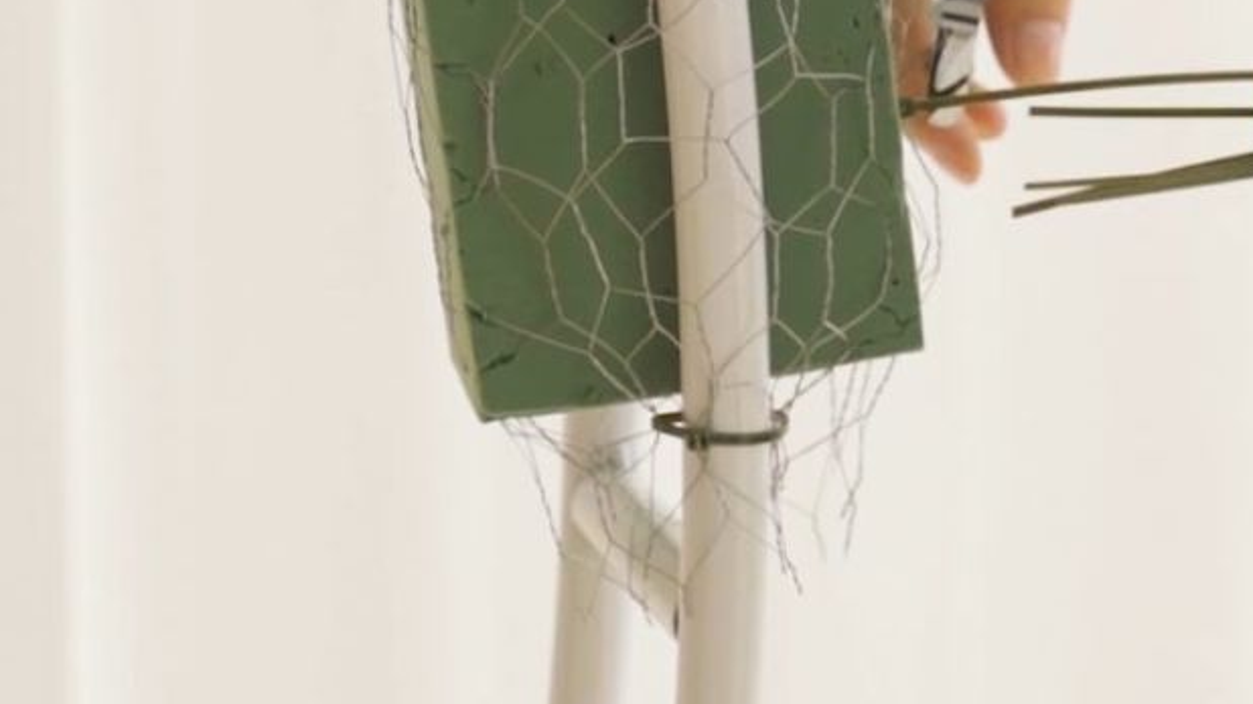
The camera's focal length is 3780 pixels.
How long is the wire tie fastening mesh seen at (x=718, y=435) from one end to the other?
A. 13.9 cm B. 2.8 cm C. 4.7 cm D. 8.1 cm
B
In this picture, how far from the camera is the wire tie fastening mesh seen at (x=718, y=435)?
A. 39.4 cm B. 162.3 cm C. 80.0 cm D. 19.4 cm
C
